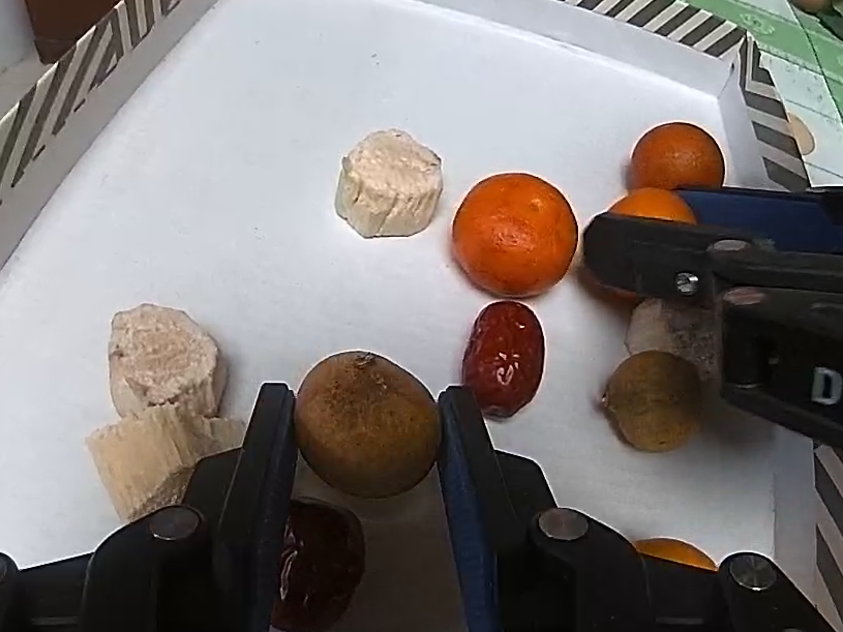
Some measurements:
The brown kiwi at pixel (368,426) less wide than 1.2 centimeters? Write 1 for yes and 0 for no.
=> 0
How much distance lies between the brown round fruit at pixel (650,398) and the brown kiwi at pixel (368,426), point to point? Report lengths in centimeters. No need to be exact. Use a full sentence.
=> A string stretched from the brown round fruit at pixel (650,398) to the brown kiwi at pixel (368,426) would measure 7 centimeters.
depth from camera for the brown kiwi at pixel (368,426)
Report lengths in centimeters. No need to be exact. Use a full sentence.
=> Along the camera's viewing axis, the brown kiwi at pixel (368,426) is 10 centimeters out.
